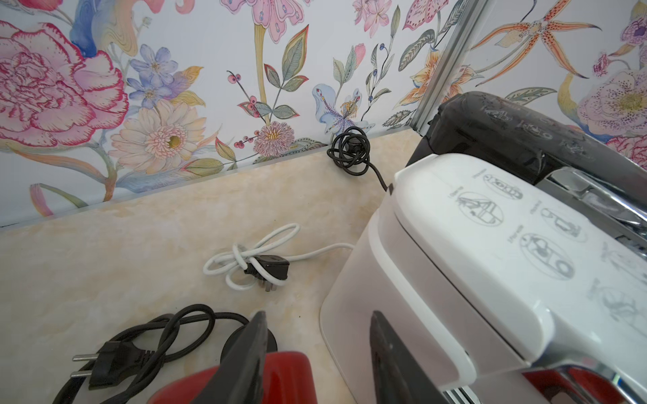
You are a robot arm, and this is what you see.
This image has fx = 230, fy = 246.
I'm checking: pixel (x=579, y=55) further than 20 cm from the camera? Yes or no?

yes

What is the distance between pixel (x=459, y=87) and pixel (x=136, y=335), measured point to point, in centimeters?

Just about 78.4 cm.

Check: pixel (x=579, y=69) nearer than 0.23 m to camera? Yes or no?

no

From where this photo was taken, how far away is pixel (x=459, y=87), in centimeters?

It's 59.7 cm away.

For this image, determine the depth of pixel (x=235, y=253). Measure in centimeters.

I'd say 28.1 cm.

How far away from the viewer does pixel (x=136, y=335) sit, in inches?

Maybe 9.8 in.

